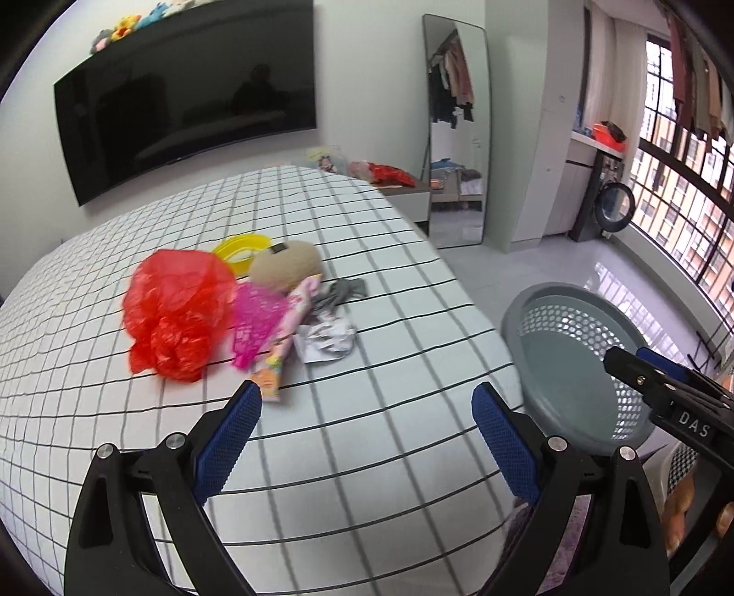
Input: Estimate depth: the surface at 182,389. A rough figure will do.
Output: ~0.20 meters
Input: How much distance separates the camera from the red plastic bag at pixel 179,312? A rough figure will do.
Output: ~0.20 meters
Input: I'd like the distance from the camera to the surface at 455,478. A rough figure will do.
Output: ~0.15 meters
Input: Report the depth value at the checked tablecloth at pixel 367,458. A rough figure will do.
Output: ~0.17 meters
